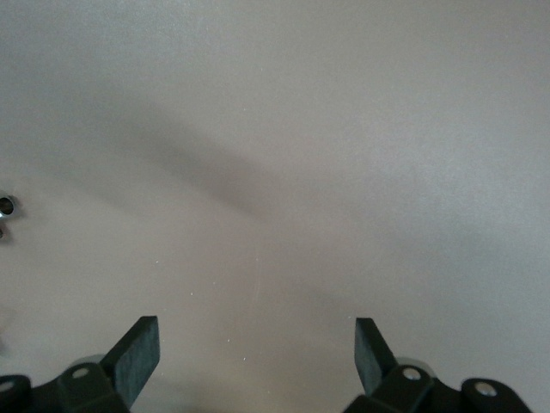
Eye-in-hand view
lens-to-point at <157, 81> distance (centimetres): 24.6
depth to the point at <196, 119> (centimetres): 25.4
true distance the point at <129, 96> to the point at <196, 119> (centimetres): 5.2
